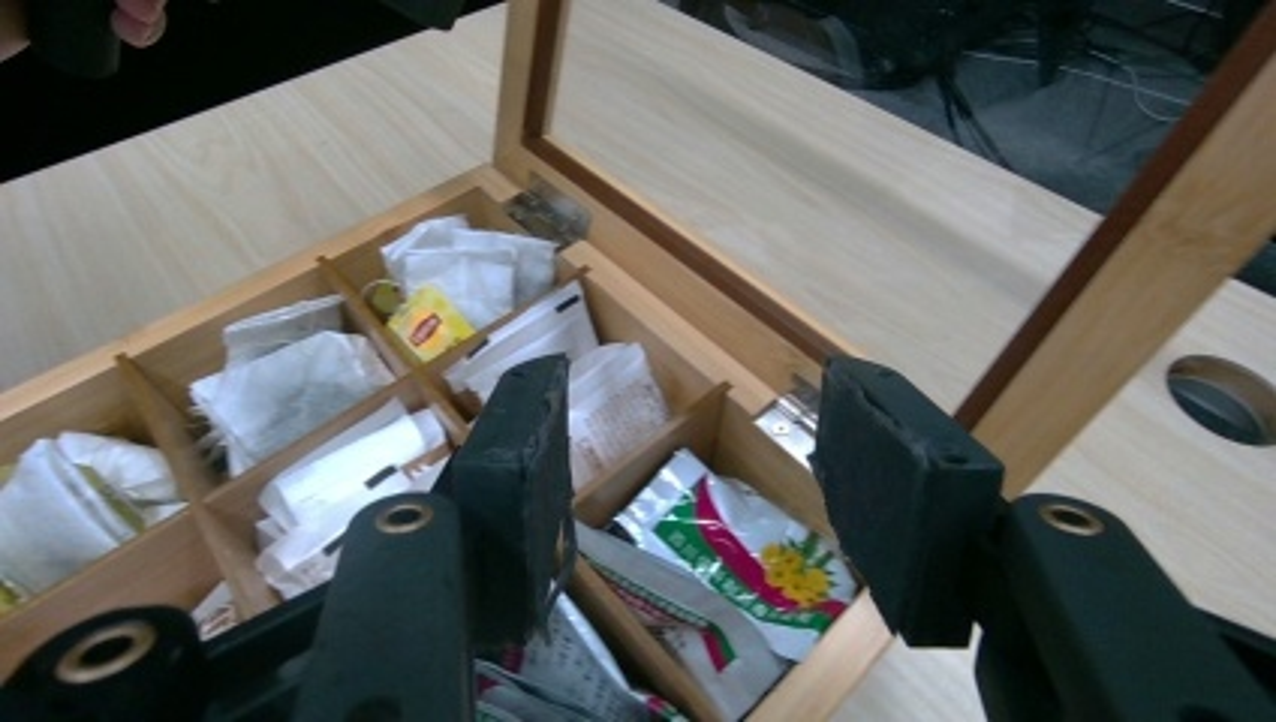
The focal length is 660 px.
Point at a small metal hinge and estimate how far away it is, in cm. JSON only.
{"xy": [546, 212], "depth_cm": 25.7}
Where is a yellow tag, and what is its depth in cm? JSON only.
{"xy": [428, 323], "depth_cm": 23.7}
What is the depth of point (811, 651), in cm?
15.6
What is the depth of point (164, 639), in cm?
5.4
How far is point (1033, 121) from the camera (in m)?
1.525
